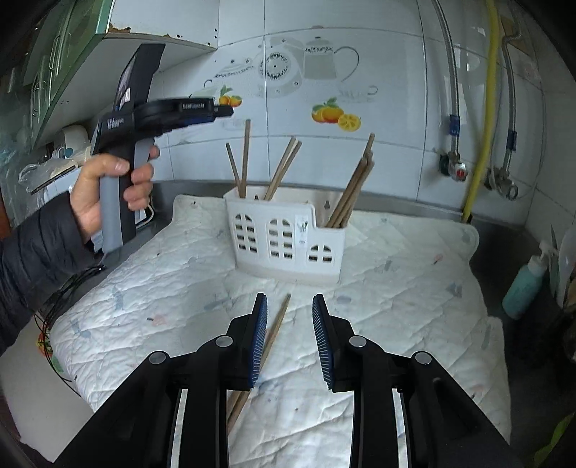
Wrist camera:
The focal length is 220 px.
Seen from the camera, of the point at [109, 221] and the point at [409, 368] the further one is the point at [109, 221].
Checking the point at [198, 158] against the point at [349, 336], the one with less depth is the point at [349, 336].
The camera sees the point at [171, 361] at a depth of 6.3 cm.
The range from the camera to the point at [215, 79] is 40.0 cm.
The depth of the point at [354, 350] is 7.2 cm.
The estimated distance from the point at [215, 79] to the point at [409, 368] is 59.7 cm.
